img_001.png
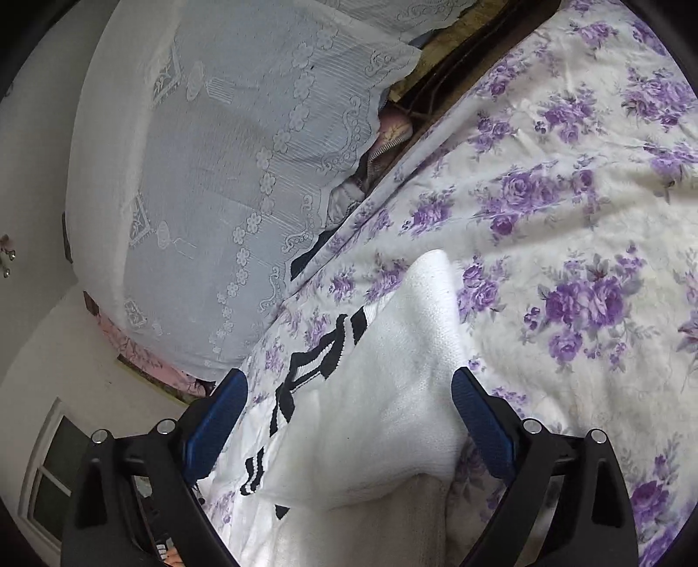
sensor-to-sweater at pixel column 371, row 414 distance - 15.7 cm
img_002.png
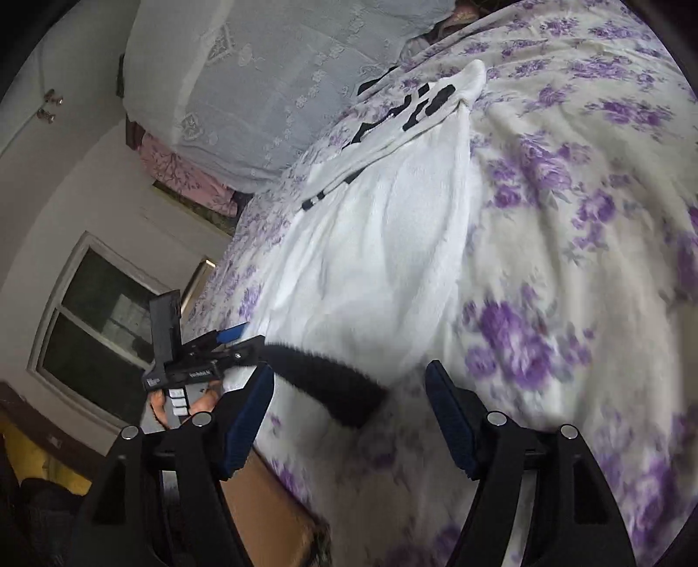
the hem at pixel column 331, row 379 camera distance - 15.4 cm
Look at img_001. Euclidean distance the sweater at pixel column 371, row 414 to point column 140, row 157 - 82.1 cm
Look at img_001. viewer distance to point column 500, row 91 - 15.1 cm
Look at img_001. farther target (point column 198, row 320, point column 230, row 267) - point column 198, row 320
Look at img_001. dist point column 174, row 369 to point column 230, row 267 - 112.9 cm
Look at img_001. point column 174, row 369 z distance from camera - 134.7 cm
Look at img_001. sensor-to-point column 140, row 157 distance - 49.1 cm
